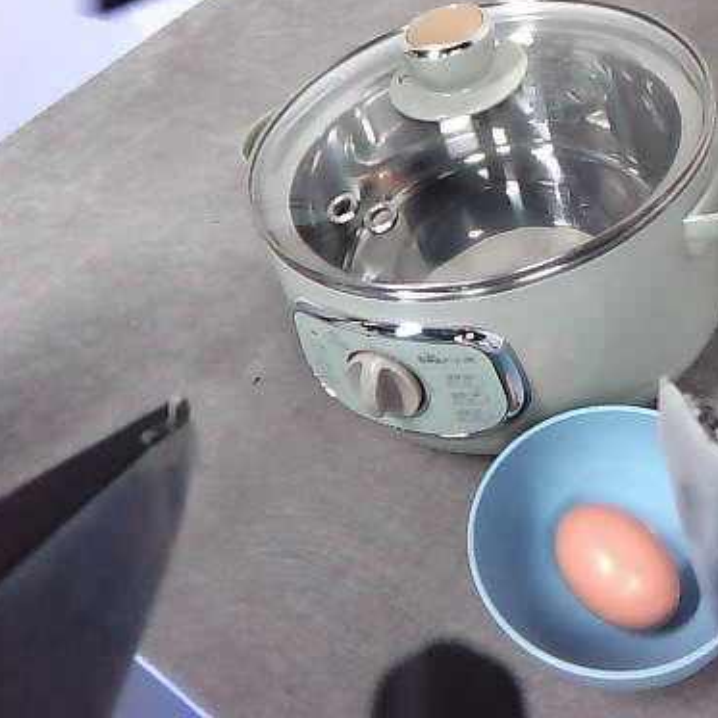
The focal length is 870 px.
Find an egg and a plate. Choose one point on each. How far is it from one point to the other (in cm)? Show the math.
Egg: at (616, 564), depth ≈ 35.7 cm
Plate: at (497, 507), depth ≈ 38.4 cm
Difference across the image ≈ 4.9 cm
Depth difference = 38.4 - 35.7 = 2.7 cm
Distance = sqrt(difference across the image^2 + depth difference^2) = sqrt(4.9^2 + 2.7^2) = 5.6 cm
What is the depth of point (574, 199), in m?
0.527
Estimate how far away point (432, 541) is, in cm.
43.0
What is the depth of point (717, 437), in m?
0.115
